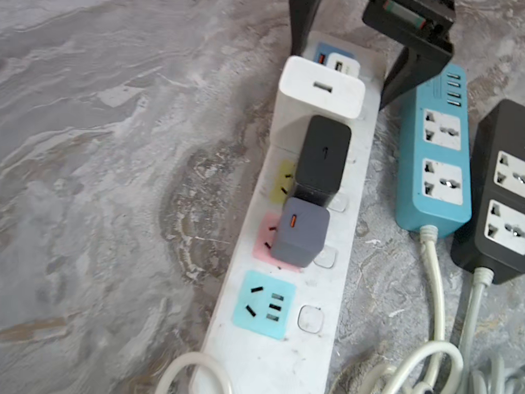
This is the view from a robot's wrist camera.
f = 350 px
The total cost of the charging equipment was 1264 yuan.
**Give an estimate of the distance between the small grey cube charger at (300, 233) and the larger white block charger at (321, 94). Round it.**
I get 0.08 metres.

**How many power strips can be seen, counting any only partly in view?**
Three power strips

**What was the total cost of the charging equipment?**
The charging equipment cost 1264 yuan in total.

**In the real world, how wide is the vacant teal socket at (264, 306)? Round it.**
It measures about 0.03 metres.

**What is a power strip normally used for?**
It is used to plug several electrical devices into one power supply.

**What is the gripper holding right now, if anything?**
Nothing, its jaws look open

